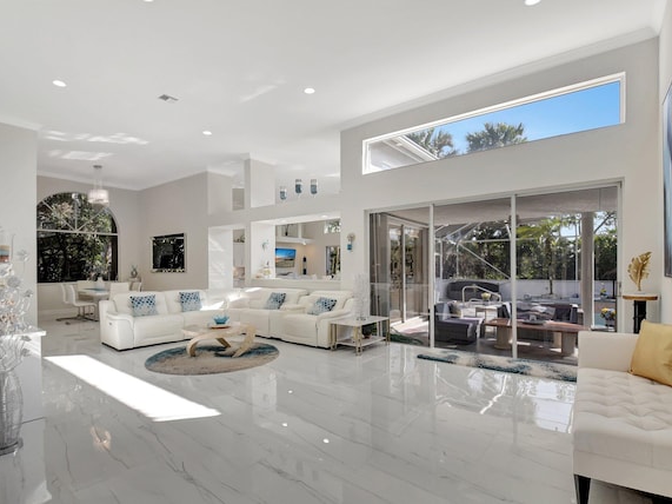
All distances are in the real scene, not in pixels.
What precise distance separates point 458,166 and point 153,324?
541 centimetres

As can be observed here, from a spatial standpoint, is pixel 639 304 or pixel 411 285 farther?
pixel 411 285

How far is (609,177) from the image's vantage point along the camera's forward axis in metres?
4.35

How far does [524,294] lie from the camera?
5064mm

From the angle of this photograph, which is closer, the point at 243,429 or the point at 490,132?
the point at 243,429

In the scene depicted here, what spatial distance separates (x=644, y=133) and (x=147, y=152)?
8.48 m

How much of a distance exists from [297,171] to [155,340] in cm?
558

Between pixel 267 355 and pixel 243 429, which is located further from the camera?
pixel 267 355

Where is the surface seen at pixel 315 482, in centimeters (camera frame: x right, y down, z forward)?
(-12, 142, 230)

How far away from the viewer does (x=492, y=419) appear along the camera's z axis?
3184 millimetres

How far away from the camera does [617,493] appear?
2.18 metres

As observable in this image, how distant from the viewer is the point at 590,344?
129 inches

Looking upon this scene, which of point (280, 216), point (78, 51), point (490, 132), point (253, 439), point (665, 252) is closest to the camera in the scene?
point (253, 439)

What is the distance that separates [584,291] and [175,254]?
930 centimetres

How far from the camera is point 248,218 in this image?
28.0 ft

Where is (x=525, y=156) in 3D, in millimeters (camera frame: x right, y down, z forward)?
(2502, -1267, 4946)

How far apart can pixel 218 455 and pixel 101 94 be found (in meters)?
5.25

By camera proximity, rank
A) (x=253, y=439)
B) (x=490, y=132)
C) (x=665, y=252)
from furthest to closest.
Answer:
(x=490, y=132), (x=665, y=252), (x=253, y=439)

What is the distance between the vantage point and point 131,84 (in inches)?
200

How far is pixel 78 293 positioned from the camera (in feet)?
31.0

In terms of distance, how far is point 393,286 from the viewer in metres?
6.49

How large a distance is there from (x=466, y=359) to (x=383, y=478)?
312 centimetres

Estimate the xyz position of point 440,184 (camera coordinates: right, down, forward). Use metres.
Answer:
(1.60, -1.03, 5.71)
